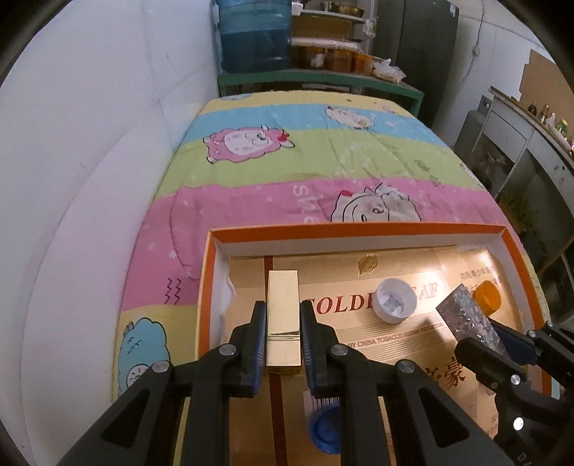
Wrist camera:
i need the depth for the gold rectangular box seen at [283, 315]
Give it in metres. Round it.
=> About 0.11 m from the camera.
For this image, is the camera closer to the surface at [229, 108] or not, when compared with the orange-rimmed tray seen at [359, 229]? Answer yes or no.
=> no
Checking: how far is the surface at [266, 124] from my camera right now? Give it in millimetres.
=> Looks like 303 mm.
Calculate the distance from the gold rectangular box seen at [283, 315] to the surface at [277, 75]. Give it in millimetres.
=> 777 mm
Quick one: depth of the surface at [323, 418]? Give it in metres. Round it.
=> 0.09 m from the camera.
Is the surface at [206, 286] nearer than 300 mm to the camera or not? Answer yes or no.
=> yes
